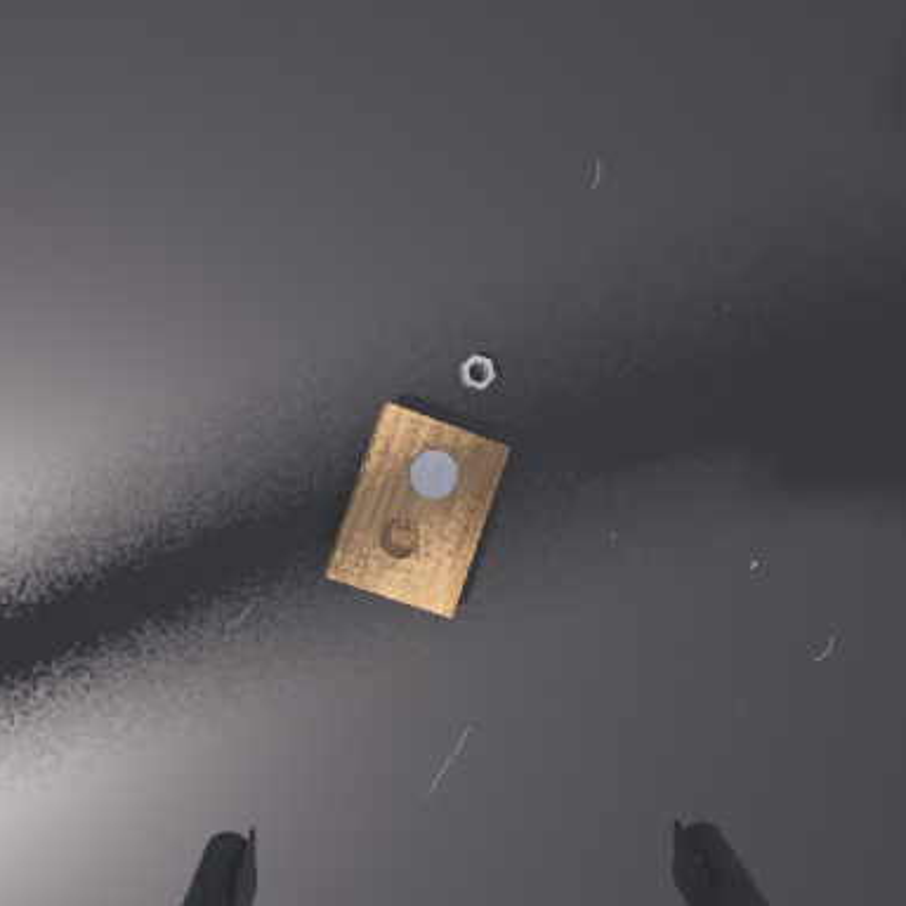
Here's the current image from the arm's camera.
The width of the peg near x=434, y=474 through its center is 0.02 metres.
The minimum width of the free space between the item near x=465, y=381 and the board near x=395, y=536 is 0.02 metres.
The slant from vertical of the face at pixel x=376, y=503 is 90°.
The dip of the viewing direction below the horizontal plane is 78°.
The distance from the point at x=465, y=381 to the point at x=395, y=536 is 0.07 metres.
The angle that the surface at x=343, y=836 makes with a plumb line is 90°.
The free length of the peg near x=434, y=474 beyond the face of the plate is 0.01 metres.
